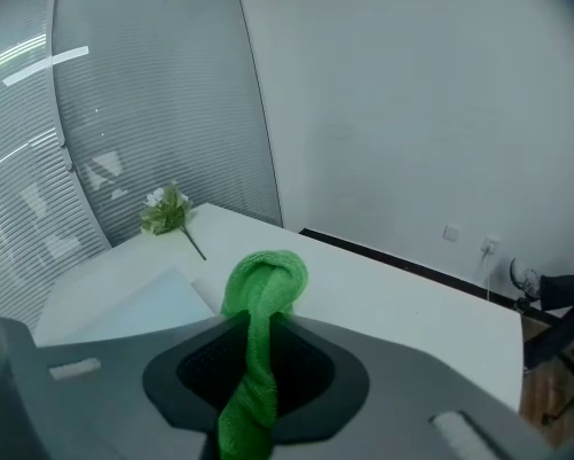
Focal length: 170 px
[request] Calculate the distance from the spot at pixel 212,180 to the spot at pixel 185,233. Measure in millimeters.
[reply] 544
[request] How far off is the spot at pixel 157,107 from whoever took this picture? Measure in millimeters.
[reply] 540
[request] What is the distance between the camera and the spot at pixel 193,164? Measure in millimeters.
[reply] 744
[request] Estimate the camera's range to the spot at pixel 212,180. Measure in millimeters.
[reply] 843
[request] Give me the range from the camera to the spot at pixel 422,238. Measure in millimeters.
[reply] 901
